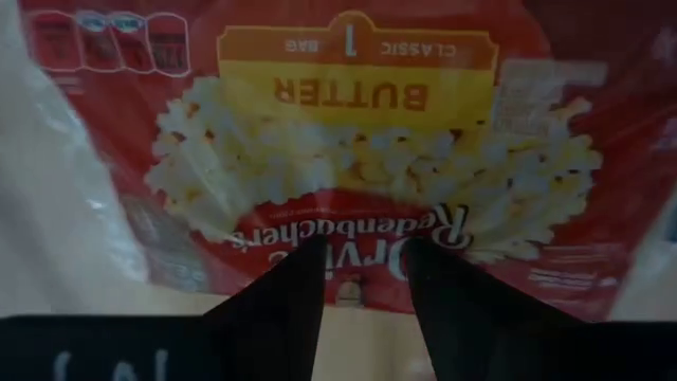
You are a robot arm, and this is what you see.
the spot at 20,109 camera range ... 4.1 inches
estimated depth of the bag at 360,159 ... 3.6 inches
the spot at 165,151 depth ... 3.9 inches
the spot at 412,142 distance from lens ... 3.5 inches
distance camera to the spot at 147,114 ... 3.8 inches
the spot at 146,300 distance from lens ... 5.3 inches
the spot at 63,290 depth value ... 5.5 inches
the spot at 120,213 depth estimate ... 4.5 inches
